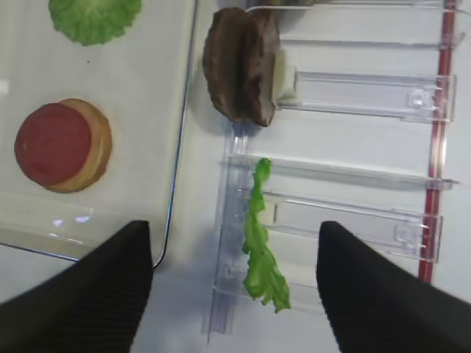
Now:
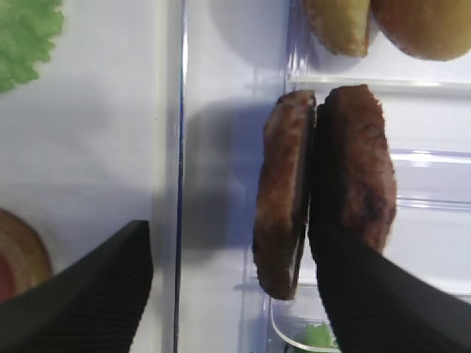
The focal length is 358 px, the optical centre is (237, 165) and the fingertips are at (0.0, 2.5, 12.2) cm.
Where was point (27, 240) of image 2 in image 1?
[102, 119]
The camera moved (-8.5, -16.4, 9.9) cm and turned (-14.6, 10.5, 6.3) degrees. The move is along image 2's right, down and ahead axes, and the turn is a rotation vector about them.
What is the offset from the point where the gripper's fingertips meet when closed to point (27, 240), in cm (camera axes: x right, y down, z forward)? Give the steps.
Match in image 1: (102, 119)
Lens distortion: small
With the camera's turn undone = (102, 119) rotated by (14.6, -10.5, -6.3) degrees = (-3, 33)
Parallax in y = 33 - 240 = -207 px
Pixels from centre = 33 - 165 = -132 px
Depth = (focal length * move down - pixels from centre * move ahead) / parallax = (358 * (-16.4) - (-132) * 9.9) / (-207) = (-5871.2 - (-1306.8)) / (-207) = -4564.4 / (-207) = 22.1 cm
Right of the camera ≈ -12.8 cm
Down from the camera ≈ 4.6 cm
Offset = (right, down, depth) - fingertips = (-12.8, 4.6, 22.1) - (0.0, 2.5, 12.2) = (-12.8, 2.1, 9.9) cm
Is that point where the fingertips would close? no
